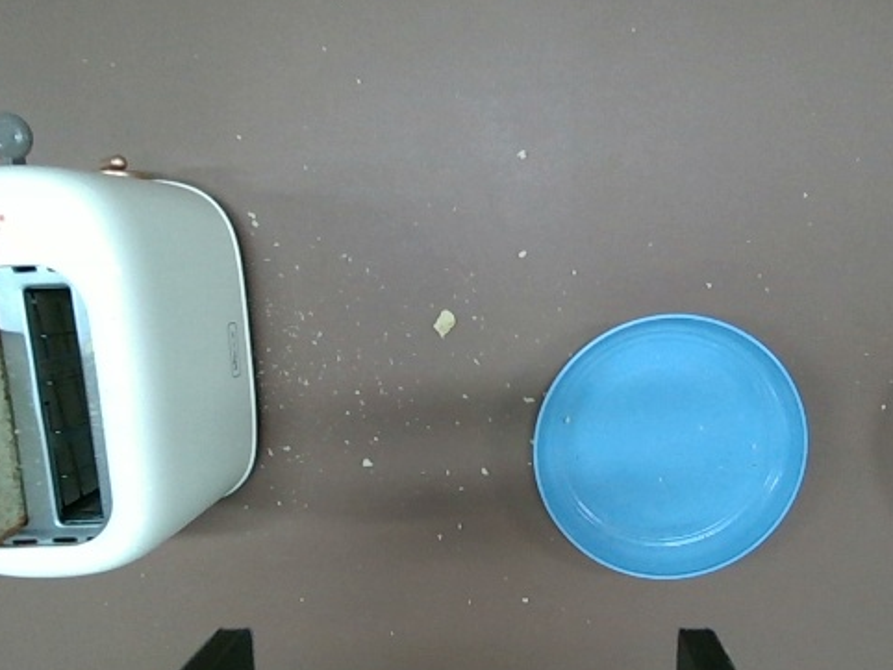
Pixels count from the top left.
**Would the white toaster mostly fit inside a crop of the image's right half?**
no

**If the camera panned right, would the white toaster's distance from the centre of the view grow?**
yes

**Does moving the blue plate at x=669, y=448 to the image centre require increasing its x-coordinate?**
no

